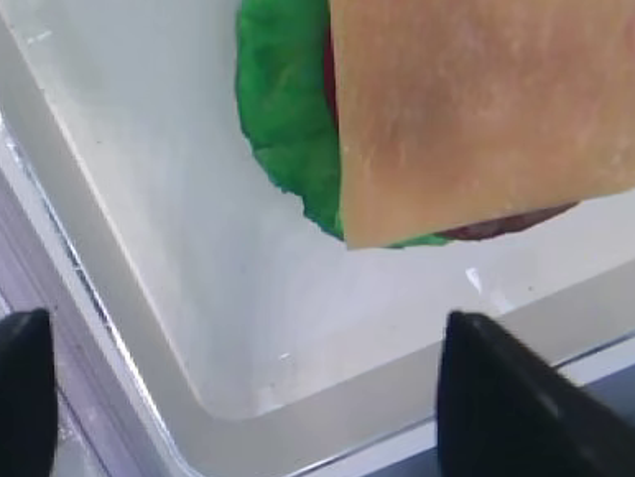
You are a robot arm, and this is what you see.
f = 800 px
### Find the distance between pixel 115,56 and the camera.
22.8 cm.

### Please identify which of pixel 287,153 and pixel 403,285 is nearest the camera.
Pixel 287,153 is closest.

### Tell me the distance from the viewpoint to pixel 336,188.
Its depth is about 23.8 cm.

